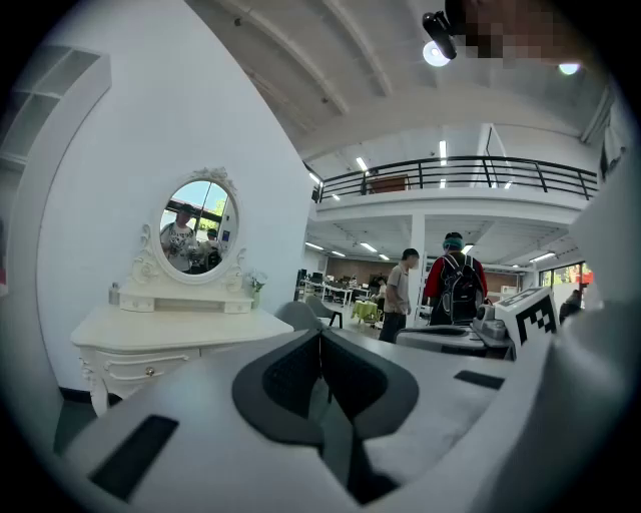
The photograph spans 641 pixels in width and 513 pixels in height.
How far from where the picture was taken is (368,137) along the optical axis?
3.78 meters

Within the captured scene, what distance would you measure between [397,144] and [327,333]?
5.45 m

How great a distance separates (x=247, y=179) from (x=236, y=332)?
3.216ft

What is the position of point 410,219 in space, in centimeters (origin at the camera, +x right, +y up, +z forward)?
(186.6, 75.5, 284.2)

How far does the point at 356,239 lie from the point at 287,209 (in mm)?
3658

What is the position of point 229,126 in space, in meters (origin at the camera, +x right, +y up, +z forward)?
(-0.632, 0.907, 0.773)

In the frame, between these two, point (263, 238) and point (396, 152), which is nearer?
point (263, 238)

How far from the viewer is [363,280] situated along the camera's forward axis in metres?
5.30

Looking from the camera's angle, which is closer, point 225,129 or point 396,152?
point 225,129

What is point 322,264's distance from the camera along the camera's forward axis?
5.08 m

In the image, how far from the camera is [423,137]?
3.17 meters

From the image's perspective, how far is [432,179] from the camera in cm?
259.4

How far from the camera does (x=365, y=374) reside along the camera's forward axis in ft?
0.20

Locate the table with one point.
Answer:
(170, 336)

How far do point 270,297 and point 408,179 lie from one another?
3504 millimetres

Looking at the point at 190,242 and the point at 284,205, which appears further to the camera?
the point at 284,205

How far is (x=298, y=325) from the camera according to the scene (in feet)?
4.11

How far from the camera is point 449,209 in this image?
208.7 cm
